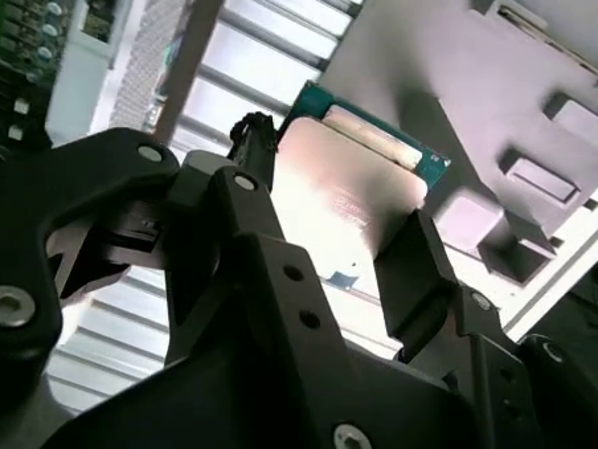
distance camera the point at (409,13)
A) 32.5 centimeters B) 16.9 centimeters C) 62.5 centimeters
A)
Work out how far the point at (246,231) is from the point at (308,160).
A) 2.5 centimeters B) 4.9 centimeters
B)
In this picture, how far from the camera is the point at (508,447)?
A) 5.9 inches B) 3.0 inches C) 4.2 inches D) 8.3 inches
B)
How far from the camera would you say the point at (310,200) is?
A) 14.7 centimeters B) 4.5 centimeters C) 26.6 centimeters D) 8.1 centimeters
A)
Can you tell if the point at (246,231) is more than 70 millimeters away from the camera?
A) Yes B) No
A)
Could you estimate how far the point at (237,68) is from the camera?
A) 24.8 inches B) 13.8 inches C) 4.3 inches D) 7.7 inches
B)
